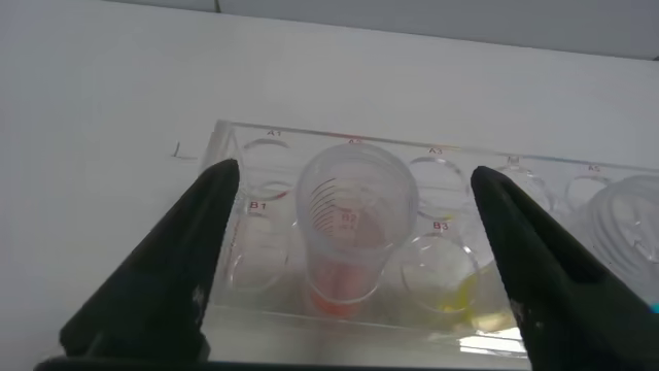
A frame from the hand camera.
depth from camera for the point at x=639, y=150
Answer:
24.9 centimeters or so.
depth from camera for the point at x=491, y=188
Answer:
10.7 centimeters or so.
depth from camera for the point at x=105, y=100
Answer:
24.8 centimeters or so.
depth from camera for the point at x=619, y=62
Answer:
29.8 centimeters or so.
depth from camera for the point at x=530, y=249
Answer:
8.7 centimeters or so.
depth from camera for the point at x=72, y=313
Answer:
17.7 centimeters or so.
